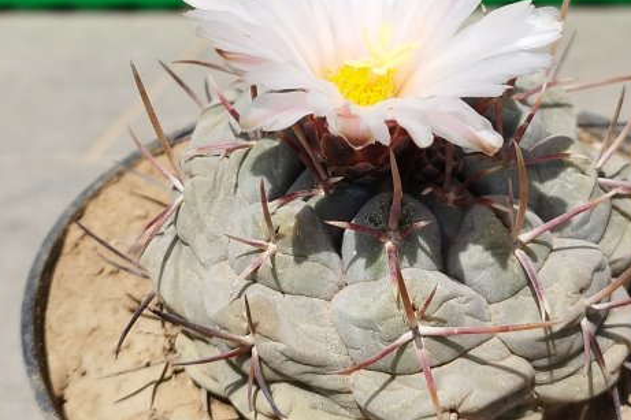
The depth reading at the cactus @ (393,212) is 273 mm.
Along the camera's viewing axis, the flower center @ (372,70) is 281 mm out.
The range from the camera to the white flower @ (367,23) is 286 mm.
